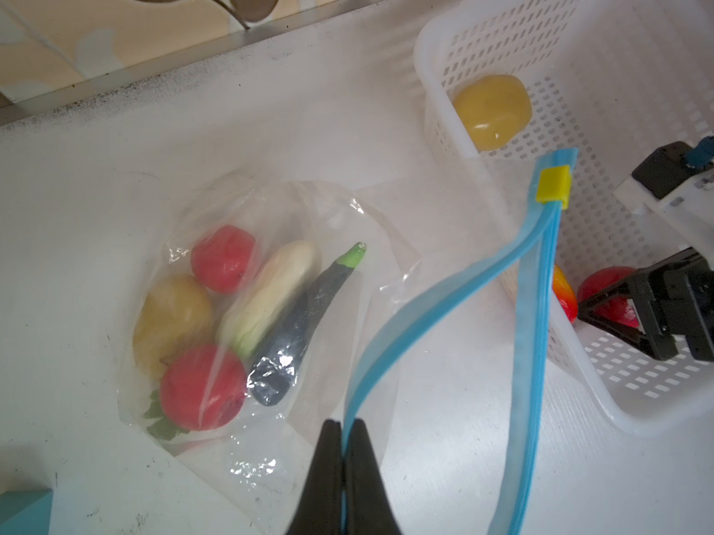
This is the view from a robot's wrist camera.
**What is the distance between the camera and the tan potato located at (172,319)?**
24.6 cm

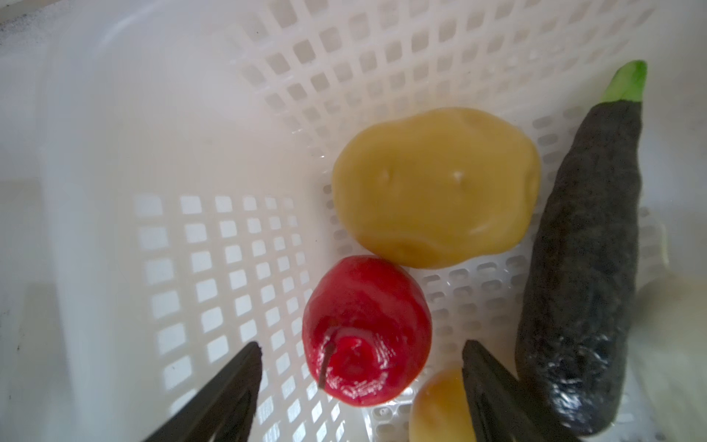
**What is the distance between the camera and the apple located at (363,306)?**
10.1 cm

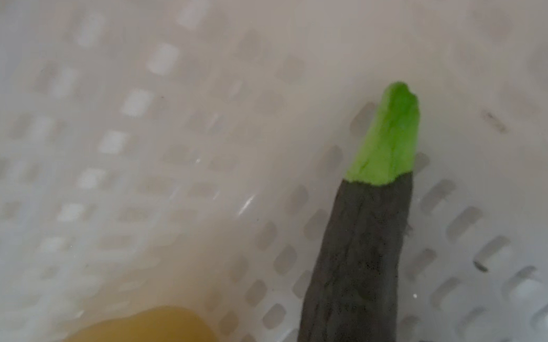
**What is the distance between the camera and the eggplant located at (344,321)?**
7.8 cm

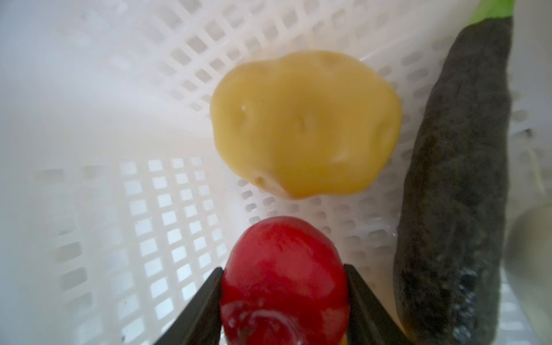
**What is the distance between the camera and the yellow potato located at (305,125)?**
7.9 cm

